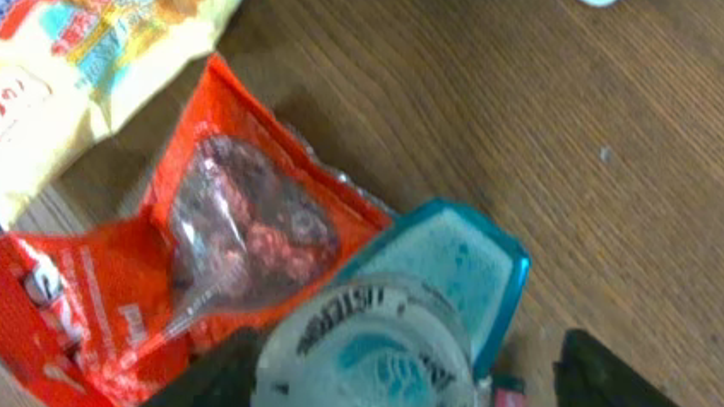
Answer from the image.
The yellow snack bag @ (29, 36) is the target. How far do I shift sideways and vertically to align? Go 0.158 metres to the left and 0.020 metres up.
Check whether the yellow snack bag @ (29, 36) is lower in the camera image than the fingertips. No.
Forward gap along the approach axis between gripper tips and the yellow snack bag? Roughly 0.156 metres ahead of the tips.
